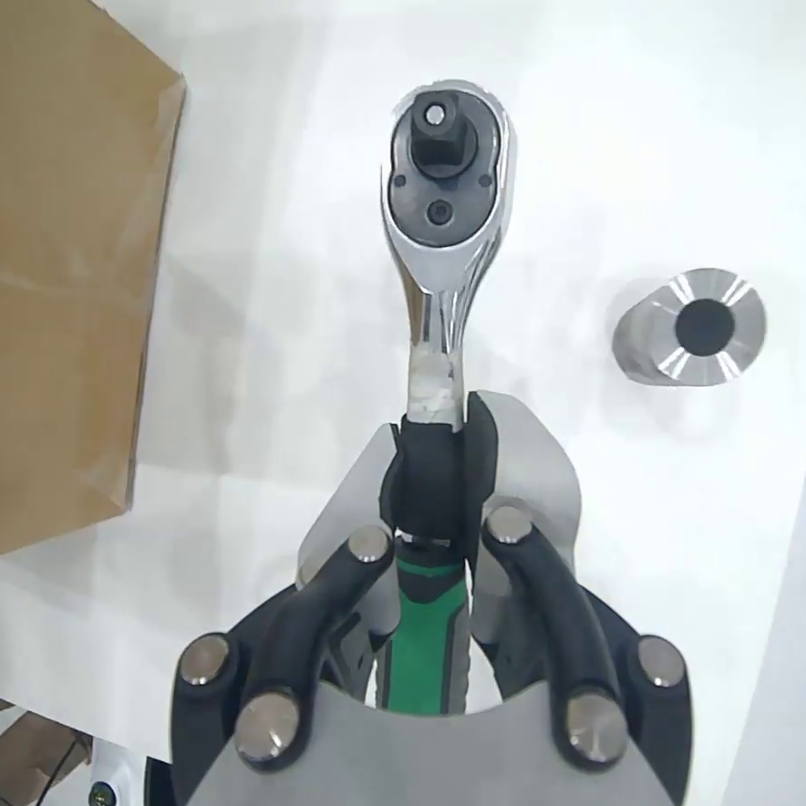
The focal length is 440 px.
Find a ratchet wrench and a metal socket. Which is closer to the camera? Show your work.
Ratchet wrench: at (446, 171), depth ≈ 8.6 cm
Metal socket: at (693, 330), depth ≈ 14.6 cm
Depths: 8.6 < 14.6
Closer: ratchet wrench
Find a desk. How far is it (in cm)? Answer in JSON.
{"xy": [292, 36], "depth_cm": 20.0}
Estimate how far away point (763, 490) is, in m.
0.191
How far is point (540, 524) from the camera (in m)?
0.089
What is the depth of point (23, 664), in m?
0.278
